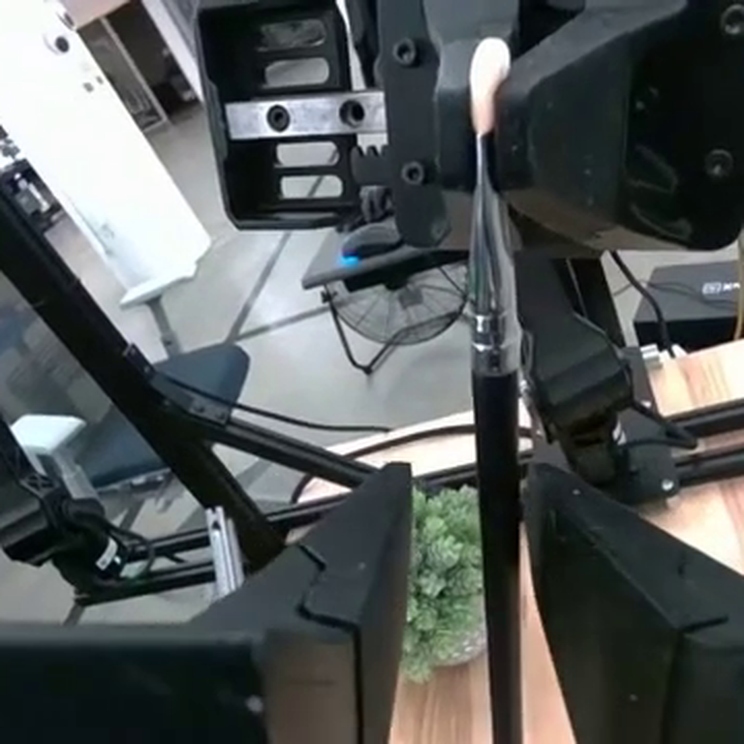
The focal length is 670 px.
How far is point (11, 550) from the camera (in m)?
0.73
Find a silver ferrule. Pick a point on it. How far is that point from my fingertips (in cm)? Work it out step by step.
Where the fingertips would meet: at (472, 488), depth ~ 10.9 cm
Silver ferrule: at (497, 329), depth ~ 9.1 cm
Forward = object depth - fingertip depth = 9.1 - 10.9 = -1.8 cm
Right of the fingertips ~ 0.2 cm
Down from the fingertips ~ -2.5 cm
Distance = sqrt(forward**2 + right**2 + down**2) = sqrt((-1.8)**2 + 0.2**2 + (-2.5)**2) = 3.1 cm
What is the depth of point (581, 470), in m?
0.60
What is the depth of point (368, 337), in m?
2.66
